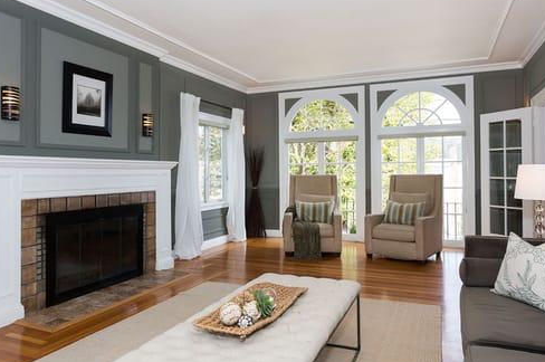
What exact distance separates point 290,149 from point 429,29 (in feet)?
10.9

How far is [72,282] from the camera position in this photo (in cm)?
370

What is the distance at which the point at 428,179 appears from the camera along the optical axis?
5.28 metres

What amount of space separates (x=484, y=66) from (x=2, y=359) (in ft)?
20.6

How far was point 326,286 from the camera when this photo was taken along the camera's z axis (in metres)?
2.47

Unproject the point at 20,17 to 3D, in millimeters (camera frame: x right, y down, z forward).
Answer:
(-2136, -1392, 3285)

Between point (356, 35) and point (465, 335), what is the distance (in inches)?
134

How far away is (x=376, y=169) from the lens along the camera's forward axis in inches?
242

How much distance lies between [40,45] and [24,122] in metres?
0.71

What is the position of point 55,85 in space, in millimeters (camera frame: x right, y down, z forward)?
(-2009, -888, 3590)

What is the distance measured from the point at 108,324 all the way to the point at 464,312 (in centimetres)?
257

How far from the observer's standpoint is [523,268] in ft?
7.17

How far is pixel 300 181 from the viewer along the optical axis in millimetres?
5993

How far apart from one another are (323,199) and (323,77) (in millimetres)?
2039

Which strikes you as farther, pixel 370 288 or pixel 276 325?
pixel 370 288

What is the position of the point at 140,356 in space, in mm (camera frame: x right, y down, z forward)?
(-536, 714, 1593)

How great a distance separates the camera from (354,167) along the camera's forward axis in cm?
640

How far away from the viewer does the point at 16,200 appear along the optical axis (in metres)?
3.20

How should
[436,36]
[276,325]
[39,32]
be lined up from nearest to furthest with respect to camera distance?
1. [276,325]
2. [39,32]
3. [436,36]

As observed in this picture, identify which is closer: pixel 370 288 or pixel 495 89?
pixel 370 288

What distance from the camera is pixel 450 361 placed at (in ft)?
7.77

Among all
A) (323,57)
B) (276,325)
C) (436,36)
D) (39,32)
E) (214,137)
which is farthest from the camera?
(214,137)

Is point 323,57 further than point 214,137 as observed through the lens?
No
